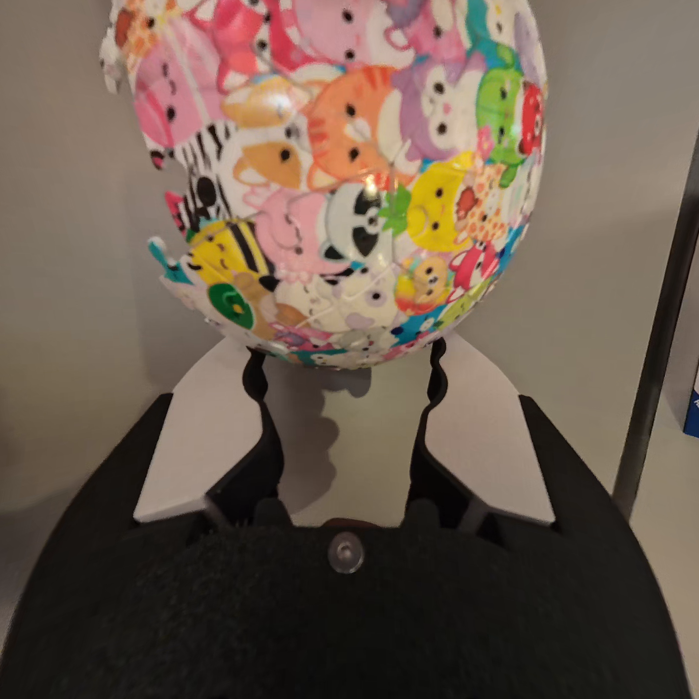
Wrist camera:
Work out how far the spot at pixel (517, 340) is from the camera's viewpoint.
approx. 20.9cm
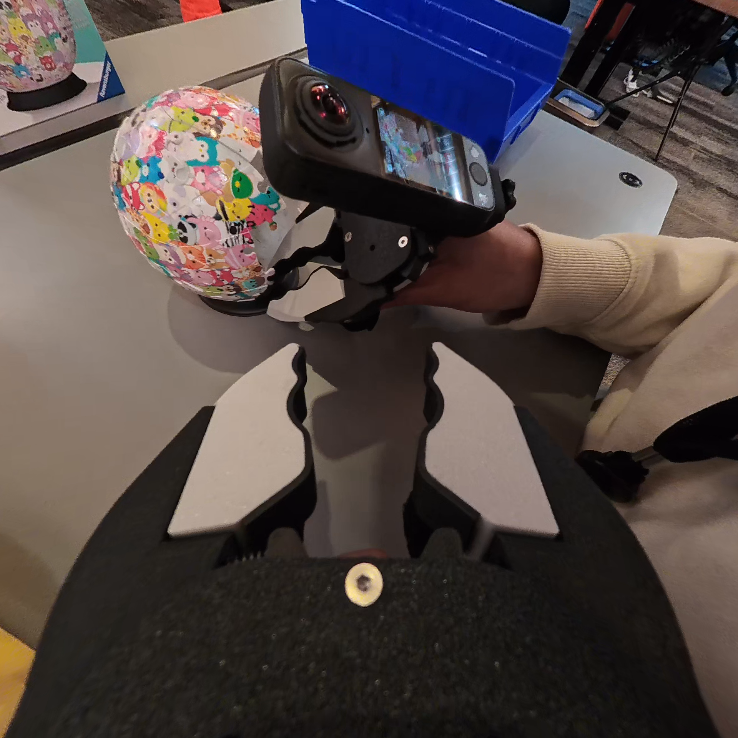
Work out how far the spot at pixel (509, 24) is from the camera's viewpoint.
approx. 42.2cm
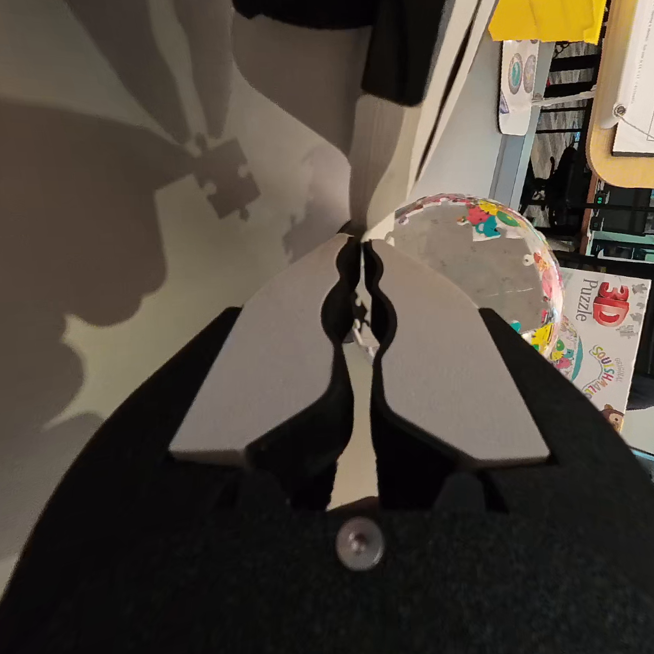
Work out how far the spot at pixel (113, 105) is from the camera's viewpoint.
approx. 13.2cm
